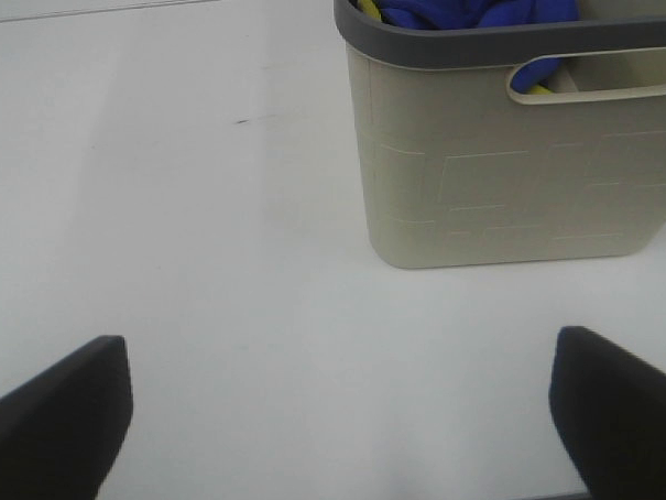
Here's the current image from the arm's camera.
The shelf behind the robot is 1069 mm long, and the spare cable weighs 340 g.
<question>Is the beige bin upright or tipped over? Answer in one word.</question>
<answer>Upright</answer>
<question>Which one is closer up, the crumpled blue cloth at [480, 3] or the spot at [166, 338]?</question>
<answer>The spot at [166, 338].</answer>
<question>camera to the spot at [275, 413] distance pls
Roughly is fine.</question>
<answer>365 millimetres.</answer>
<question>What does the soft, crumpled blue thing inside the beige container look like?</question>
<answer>It looks like a piece of cloth.</answer>
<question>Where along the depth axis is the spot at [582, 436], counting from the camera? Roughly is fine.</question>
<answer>110 millimetres.</answer>
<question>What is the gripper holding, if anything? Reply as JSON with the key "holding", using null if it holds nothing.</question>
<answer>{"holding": null}</answer>
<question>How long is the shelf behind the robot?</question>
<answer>The shelf behind the robot is 1069 mm long.</answer>
